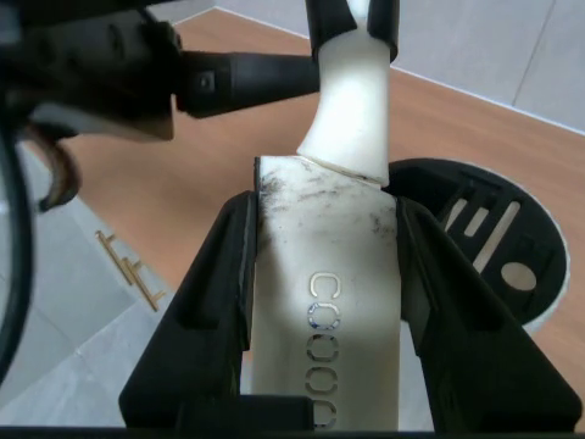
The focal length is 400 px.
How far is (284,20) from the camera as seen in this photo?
37.60 inches

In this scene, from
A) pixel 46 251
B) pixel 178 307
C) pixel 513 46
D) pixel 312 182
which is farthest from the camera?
pixel 46 251

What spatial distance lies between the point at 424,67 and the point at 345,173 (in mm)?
759

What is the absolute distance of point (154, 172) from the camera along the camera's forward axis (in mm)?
632

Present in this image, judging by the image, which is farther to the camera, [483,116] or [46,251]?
[46,251]

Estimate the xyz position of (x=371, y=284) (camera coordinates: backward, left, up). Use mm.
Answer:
(-110, -21, -18)

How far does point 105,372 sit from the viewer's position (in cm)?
124.1

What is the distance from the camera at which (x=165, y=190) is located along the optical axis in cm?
60.1

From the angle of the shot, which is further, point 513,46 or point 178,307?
point 513,46

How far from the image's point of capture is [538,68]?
2.089 feet

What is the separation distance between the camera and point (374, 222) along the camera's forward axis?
11.2cm

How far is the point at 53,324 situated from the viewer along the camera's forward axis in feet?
3.81

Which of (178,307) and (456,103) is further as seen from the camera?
(456,103)

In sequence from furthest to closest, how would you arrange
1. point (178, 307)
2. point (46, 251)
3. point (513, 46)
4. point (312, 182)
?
point (46, 251), point (513, 46), point (312, 182), point (178, 307)

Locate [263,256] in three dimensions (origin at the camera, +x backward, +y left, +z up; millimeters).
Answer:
(-113, 8, -10)

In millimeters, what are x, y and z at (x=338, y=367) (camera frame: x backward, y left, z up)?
(-107, -12, -40)

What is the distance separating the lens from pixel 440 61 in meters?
0.75

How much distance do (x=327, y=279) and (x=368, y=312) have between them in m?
0.01

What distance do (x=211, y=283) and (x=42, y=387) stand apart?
56.96 inches

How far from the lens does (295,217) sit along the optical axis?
4.43 inches

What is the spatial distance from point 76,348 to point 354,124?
142.1cm

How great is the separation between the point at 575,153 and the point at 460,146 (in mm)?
168

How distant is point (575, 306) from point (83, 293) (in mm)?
1207
